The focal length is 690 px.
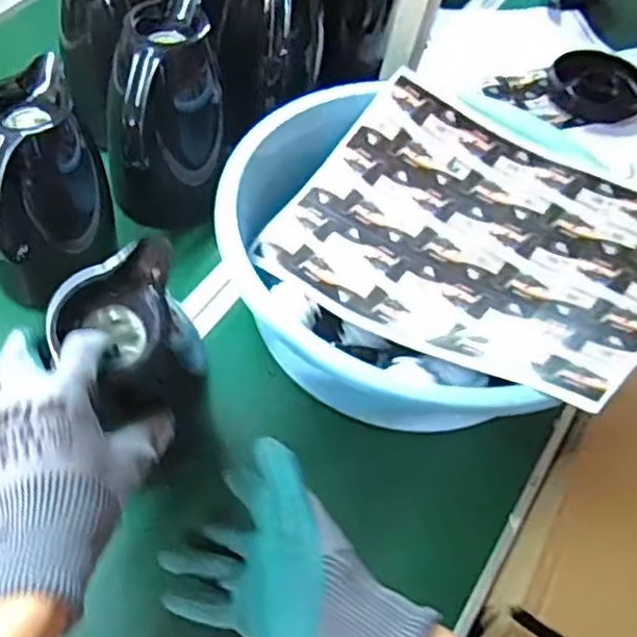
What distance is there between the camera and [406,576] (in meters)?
0.619

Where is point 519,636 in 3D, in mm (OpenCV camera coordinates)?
(147, 242, 531)

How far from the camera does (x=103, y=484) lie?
0.356m

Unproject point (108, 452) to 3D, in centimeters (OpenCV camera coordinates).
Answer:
(-12.0, 7.7, 37.3)

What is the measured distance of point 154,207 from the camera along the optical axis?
767 mm

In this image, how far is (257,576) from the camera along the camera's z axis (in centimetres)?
43.7

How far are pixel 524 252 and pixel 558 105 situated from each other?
44.7 centimetres

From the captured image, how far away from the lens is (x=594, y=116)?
40.45 inches

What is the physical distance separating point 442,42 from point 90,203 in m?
0.652

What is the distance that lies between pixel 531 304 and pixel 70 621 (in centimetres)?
46.3

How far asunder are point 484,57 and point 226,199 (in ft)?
1.999

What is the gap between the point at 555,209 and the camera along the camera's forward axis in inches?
27.29

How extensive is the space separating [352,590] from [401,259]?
35.4cm

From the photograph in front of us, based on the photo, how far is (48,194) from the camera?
59.9cm

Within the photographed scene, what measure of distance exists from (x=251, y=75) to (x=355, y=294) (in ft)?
1.041

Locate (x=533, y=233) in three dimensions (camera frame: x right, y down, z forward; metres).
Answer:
(0.186, -0.071, 0.682)

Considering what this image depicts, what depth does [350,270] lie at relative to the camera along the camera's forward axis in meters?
0.662

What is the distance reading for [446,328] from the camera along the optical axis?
0.615 m
